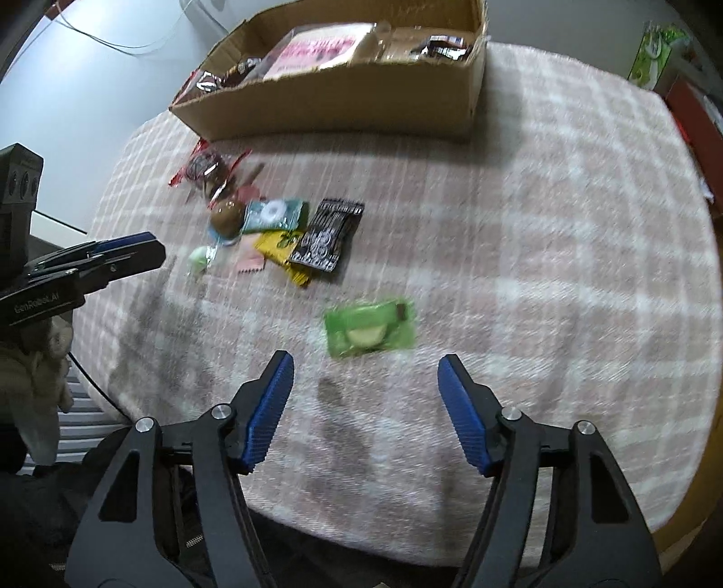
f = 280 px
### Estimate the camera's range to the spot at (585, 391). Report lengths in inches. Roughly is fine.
4in

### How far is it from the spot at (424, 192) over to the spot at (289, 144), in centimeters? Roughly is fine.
11cm

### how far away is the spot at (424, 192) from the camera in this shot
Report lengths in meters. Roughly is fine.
0.15m

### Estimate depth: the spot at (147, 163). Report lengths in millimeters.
272mm

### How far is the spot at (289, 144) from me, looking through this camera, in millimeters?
191mm

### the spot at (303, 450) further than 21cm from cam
No

